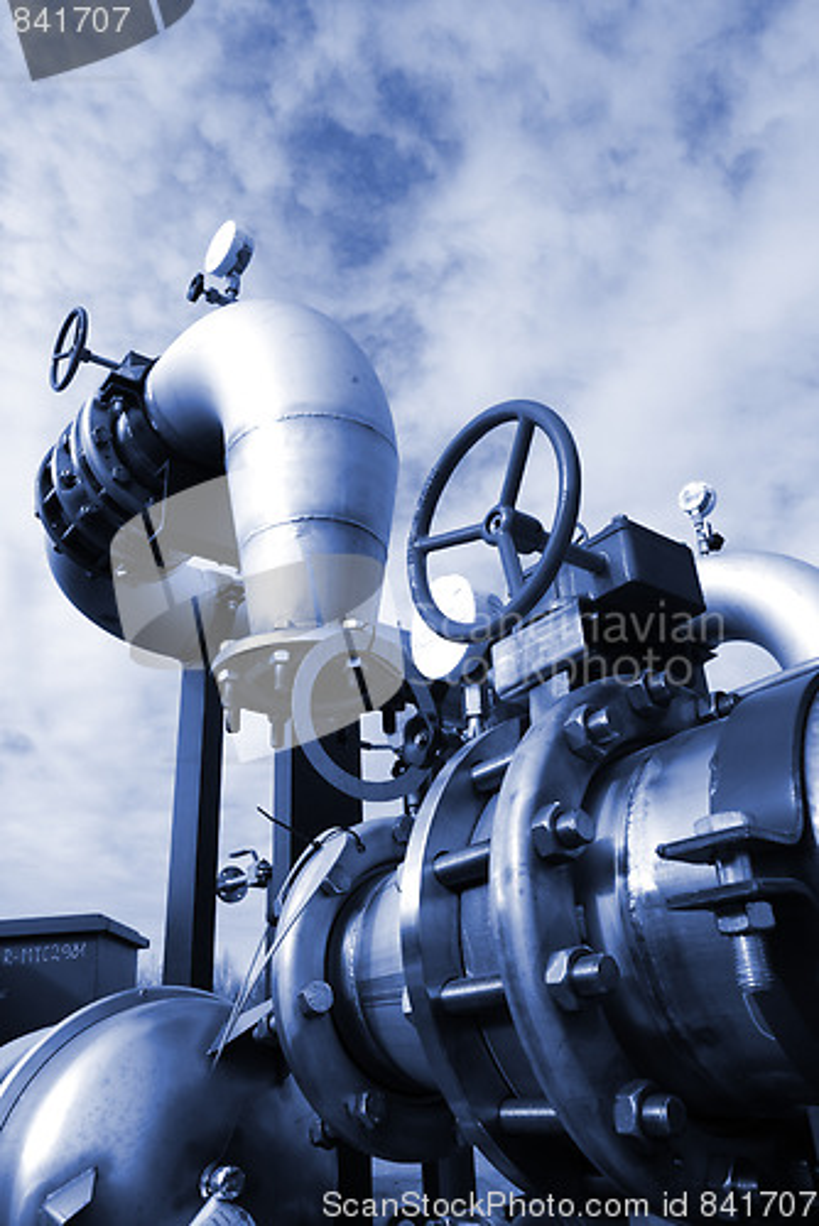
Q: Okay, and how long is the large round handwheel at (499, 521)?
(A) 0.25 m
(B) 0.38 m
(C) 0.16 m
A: (B) 0.38 m
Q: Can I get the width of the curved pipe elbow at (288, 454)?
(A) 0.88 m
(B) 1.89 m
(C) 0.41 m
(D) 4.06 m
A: (C) 0.41 m
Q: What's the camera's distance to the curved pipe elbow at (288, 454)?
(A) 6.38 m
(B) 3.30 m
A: (B) 3.30 m
